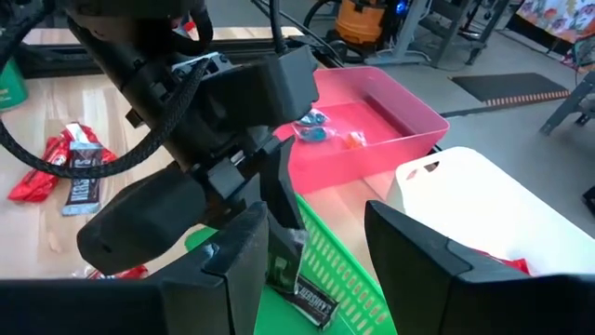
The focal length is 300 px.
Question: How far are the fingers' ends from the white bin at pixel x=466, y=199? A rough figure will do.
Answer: Distance is 342 millimeters.

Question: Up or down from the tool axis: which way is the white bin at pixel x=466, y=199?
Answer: Shift down.

